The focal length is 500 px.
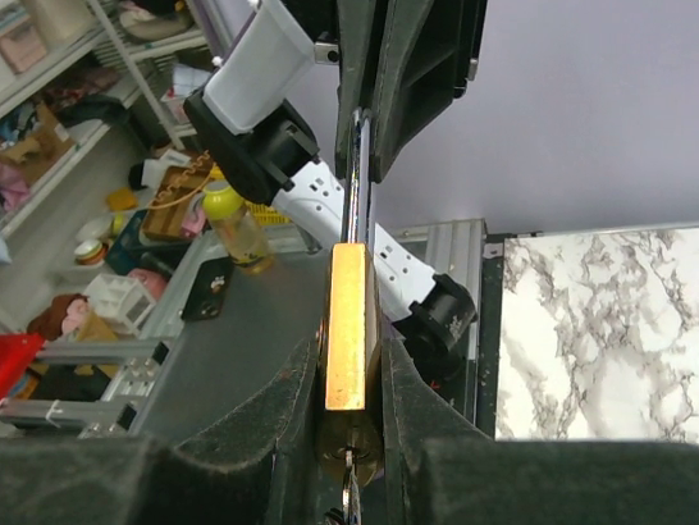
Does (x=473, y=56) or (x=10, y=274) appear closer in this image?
(x=473, y=56)

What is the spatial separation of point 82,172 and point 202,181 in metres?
0.786

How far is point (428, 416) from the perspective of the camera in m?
0.085

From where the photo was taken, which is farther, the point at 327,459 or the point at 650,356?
the point at 650,356

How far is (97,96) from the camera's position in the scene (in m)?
2.407

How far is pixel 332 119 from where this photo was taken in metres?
0.758

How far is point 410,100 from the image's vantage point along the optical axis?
0.726ft

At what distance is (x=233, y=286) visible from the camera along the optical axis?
91.5 cm

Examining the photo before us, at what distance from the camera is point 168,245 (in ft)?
6.899

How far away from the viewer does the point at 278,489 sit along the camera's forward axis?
6.2cm

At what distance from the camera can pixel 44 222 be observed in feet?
7.661

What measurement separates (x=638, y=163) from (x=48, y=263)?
95.32 inches

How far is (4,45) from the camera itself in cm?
193.4

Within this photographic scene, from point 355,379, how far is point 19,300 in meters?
2.498

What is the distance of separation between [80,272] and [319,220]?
6.772 feet

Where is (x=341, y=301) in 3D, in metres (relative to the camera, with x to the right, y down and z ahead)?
(-0.002, 0.009, 0.121)

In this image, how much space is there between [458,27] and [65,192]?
8.670 feet

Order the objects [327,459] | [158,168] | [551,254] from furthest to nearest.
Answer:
[158,168] > [551,254] > [327,459]

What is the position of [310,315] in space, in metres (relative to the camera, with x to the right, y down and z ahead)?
(-0.061, 0.085, 0.801)

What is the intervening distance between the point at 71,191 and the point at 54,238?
0.252m

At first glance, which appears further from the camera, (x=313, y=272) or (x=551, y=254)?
(x=313, y=272)

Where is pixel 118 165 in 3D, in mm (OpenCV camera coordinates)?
(-1223, -511, 2743)

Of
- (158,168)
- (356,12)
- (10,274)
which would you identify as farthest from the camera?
(158,168)
